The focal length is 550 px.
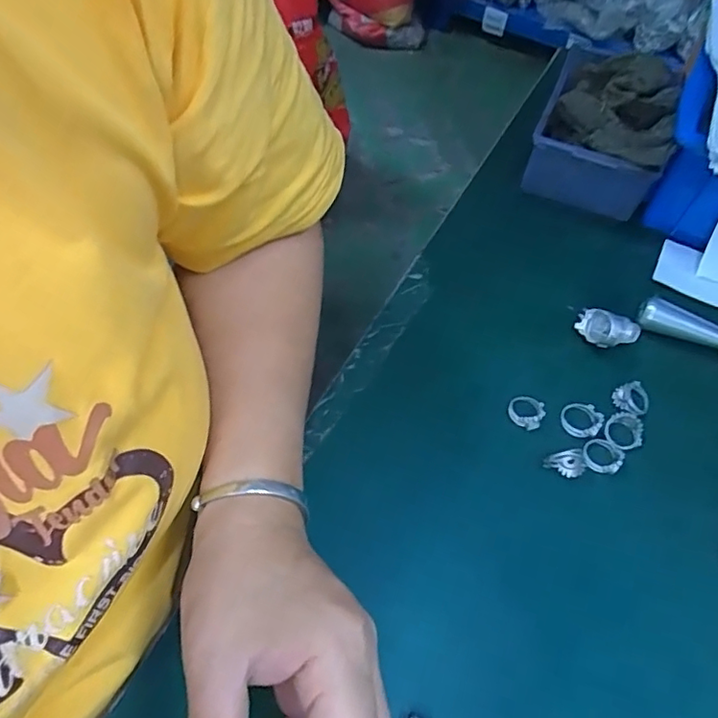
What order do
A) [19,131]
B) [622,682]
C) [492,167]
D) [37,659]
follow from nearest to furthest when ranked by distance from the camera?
[19,131] → [37,659] → [622,682] → [492,167]

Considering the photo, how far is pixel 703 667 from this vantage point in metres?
0.279

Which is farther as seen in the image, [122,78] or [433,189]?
[433,189]

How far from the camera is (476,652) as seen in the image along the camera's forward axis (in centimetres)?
27.9

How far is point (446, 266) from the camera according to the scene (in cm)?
40.9

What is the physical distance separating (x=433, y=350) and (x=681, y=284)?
7.62 inches

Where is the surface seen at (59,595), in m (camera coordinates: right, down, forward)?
(-0.104, 0.082, 0.192)

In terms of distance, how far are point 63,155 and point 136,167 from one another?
2.7 cm

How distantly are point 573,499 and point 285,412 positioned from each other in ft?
0.581

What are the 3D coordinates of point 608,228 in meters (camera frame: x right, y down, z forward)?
(0.194, -0.101, 0.431)

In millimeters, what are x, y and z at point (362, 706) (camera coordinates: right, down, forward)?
(1, 115, 183)

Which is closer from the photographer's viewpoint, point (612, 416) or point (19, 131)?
point (19, 131)

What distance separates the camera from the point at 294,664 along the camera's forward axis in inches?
7.39

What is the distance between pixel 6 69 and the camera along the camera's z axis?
12.6 cm

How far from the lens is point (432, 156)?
5.252 feet

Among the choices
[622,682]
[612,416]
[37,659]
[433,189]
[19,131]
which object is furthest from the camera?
[433,189]

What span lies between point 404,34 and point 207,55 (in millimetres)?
2190

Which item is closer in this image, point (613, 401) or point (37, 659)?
point (37, 659)

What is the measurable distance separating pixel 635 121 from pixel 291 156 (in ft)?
1.007

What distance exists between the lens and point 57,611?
0.193 metres

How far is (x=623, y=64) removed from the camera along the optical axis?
44.1 cm

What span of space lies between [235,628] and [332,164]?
0.692 ft

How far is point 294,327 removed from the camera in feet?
0.922
